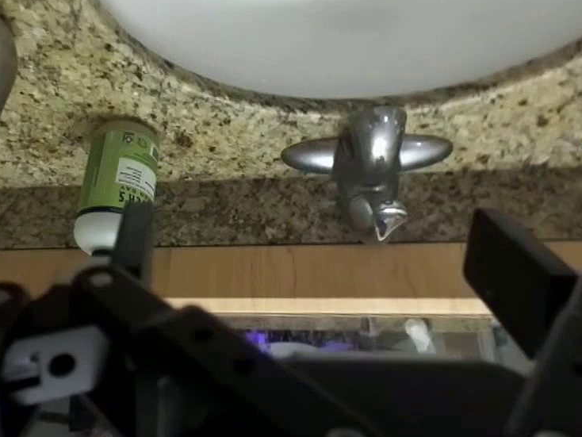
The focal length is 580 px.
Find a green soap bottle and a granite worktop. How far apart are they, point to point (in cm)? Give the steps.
Green soap bottle: pixel (120, 179), depth ≈ 52.4 cm
Granite worktop: pixel (49, 108), depth ≈ 56.2 cm
Gap across the image ≈ 10.1 cm
Depth gap = 56.2 − 52.4 = 3.8 cm
Total distance = √(gap across the image² + depth gap²) = √(10.1² + 3.8²) = 10.8 cm
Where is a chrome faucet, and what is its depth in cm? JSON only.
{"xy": [369, 162], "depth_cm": 46.0}
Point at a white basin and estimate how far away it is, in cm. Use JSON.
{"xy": [374, 44], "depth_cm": 49.1}
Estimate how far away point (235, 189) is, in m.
0.631
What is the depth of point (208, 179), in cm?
64.4
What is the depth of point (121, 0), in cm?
45.6
